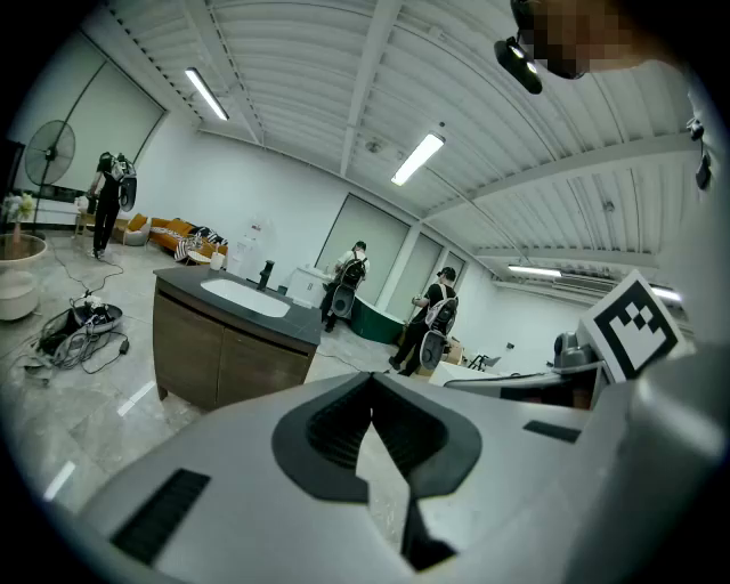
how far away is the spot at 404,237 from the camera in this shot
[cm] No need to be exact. Around 391 cm.
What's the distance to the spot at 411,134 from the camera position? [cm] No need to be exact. Around 164 cm.
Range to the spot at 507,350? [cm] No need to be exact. Around 368 cm.
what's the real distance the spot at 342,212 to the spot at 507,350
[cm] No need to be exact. Around 530 cm.
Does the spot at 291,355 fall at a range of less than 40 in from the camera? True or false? True.
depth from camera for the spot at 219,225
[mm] Around 2760 mm.
